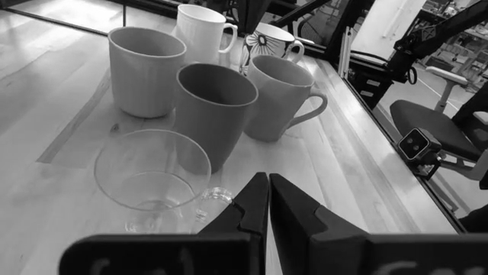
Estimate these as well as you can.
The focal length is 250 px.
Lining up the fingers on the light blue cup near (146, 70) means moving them 121 mm to the left and 34 mm up.
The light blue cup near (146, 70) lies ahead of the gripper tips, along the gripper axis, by 186 mm.
